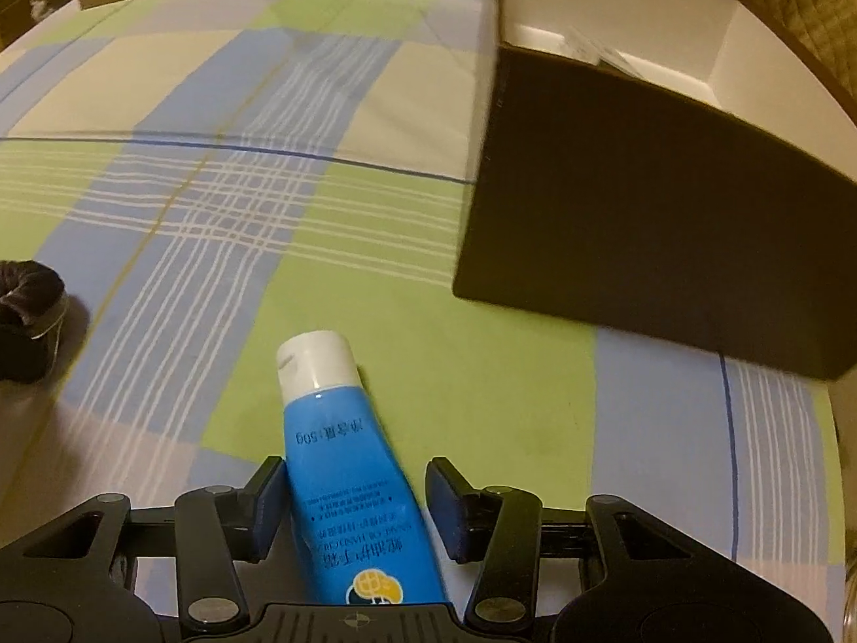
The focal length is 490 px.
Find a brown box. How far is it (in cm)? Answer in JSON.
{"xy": [700, 201], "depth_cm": 13.0}
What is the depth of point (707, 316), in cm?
17.6
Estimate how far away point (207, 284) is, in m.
0.22
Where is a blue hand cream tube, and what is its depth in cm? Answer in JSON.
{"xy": [362, 535], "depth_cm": 12.5}
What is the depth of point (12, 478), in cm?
16.6
